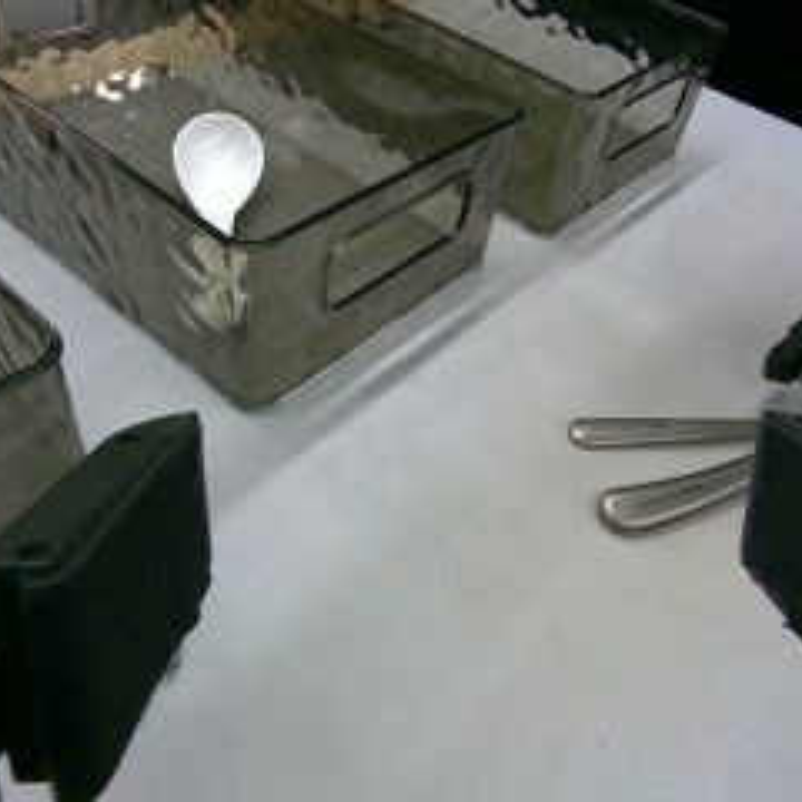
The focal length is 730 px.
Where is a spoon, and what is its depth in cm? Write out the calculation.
Position in the image: (215, 152)
Opposite edges: (175, 145), (254, 188)
Span in pixels = √((254 - 175)² + (188 - 145)²) = 90 px
Physical span ≈ 4.4 cm
Depth = focal length × physical span / span in pixels = 730 × 4.4 / 90 = 35.7 cm
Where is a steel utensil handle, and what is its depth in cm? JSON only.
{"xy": [643, 506], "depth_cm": 26.0}
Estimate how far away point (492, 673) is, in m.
0.21
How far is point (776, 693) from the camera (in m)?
0.22
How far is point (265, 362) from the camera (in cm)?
25.2
